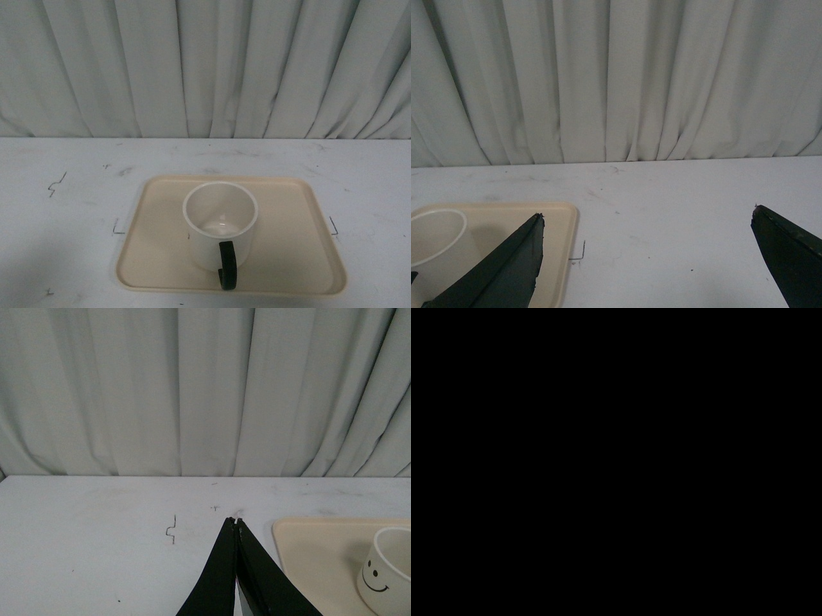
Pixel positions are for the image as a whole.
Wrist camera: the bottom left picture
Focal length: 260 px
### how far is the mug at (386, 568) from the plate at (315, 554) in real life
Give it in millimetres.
Around 125mm.

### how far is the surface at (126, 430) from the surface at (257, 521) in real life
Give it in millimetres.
Around 299mm.

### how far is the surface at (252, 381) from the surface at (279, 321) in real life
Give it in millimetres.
Around 96mm.

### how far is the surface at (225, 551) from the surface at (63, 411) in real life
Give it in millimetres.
Around 479mm.

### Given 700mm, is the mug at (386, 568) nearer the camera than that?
Yes.

